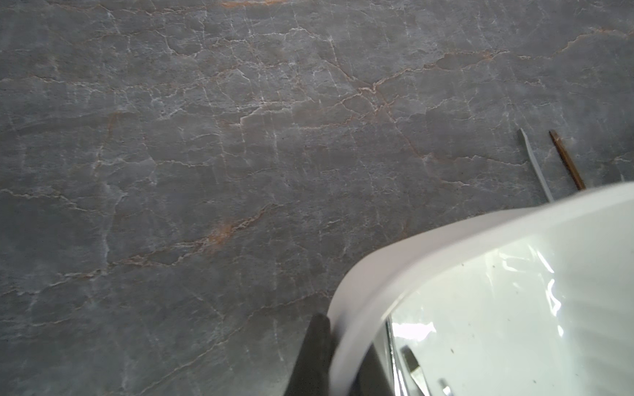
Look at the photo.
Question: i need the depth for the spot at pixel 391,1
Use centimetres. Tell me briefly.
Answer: The spot at pixel 391,1 sits 21 cm from the camera.

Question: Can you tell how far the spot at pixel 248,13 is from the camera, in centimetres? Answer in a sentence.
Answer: The spot at pixel 248,13 appears at a camera distance of 19 cm.

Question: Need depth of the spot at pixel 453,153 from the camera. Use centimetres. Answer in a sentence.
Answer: The spot at pixel 453,153 has a depth from the camera of 19 cm.

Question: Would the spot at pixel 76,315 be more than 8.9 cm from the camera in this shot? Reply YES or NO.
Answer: YES

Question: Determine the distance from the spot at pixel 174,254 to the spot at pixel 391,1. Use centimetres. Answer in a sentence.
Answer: The distance separating the spot at pixel 174,254 and the spot at pixel 391,1 is roughly 26 cm.

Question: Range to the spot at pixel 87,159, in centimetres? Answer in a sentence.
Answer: The distance between the lens and the spot at pixel 87,159 is 16 cm.

